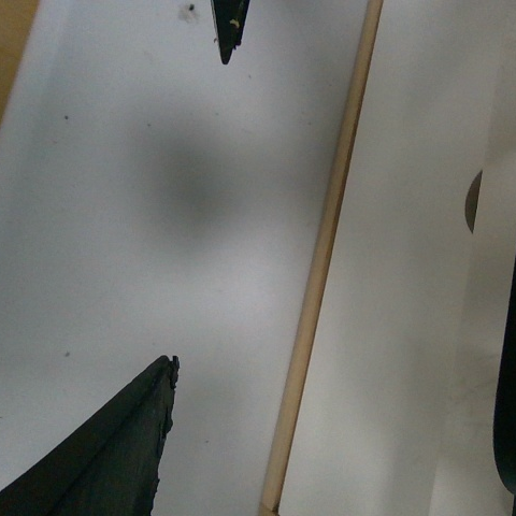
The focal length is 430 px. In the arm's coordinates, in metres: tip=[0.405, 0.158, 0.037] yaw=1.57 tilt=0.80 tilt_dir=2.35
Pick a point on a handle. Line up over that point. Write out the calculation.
Handle: pixel (320, 258)
Where the gripper would land: (149, 307)
Error right in the picture ≈ 0.100 m
Error up in the picture ≈ 0.026 m
Picture right, in the arm's axes = (cos(yaw), sin(yaw)) = (cos(1.57), sin(1.57)) = (0.001, 1.000)
Picture up, in the arm's axes = (-sin(yaw), cos(yaw)) = (-1.000, 0.001)
Move = error right × picture right + error up × picture up = 0.100 × (0.001, 1.000) + 0.026 × (-1.000, 0.001) = (-0.026, 0.100) m
Target = tip + move = (0.405, 0.158) + (-0.026, 0.100) = (0.379, 0.258) m
Length of the move = √((-0.026)² + 0.100²) = 0.103 m
Lined up before moving (within 0.02 m)? 0.103 ≥ 0.02, so no
